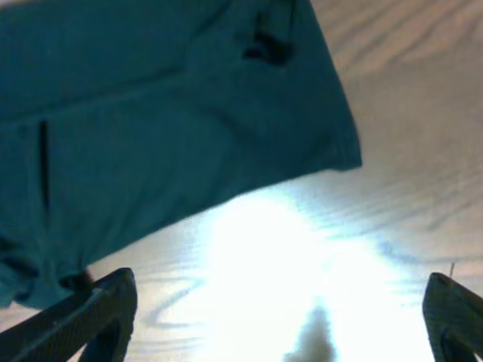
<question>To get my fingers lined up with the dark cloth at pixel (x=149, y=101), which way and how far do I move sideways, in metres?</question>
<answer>Left: 0.146 m</answer>
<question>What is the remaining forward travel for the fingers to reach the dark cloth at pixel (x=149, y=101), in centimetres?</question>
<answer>29.4 cm</answer>
